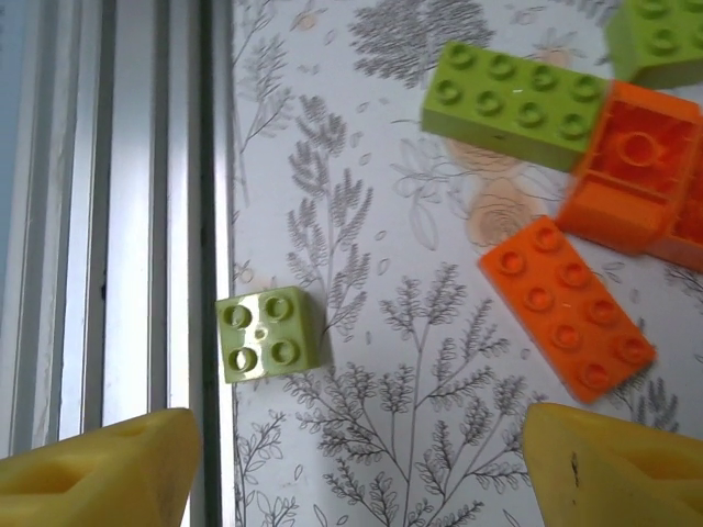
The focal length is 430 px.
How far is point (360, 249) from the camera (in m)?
0.18
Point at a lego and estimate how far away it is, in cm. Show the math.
Position in the image: (594, 346)
Edge pixels: (512, 237), (621, 382)
Size in pixels = √((621 - 512)² + (382 - 237)²) = 181 px
Physical size ≈ 6.3 cm
Distance = focal length × physical size / size in pixels = 430 × 6.3 / 181 = 15.0 cm
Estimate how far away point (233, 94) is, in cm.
19.8
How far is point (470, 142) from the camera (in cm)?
17.9
